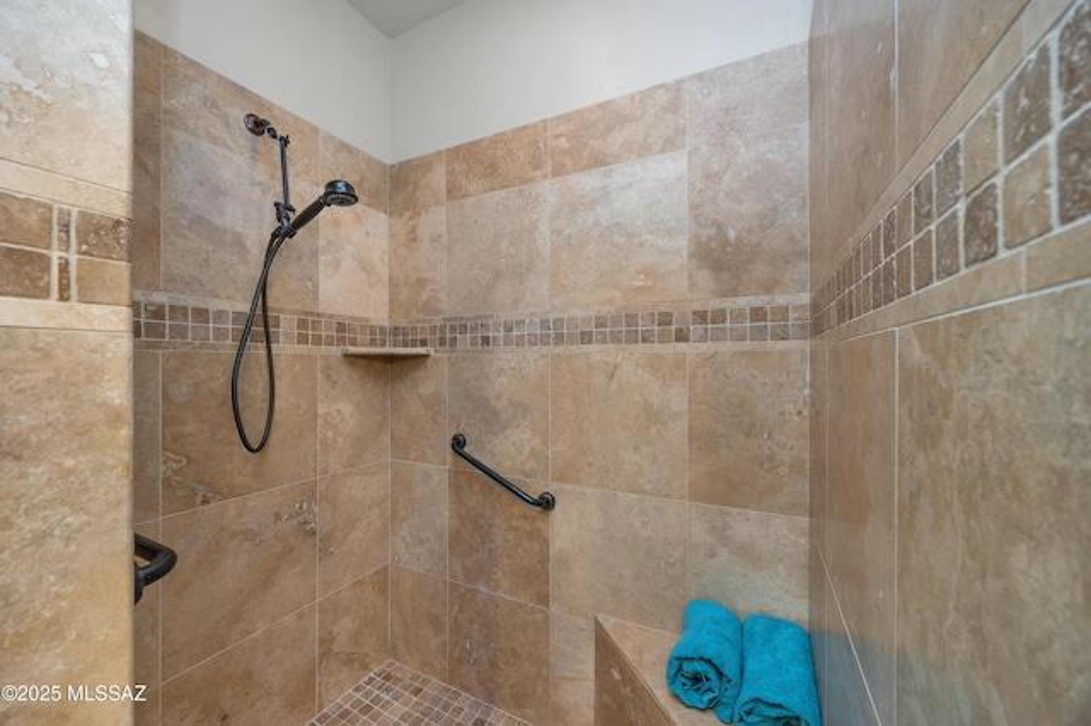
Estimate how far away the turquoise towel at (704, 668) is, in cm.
86.4
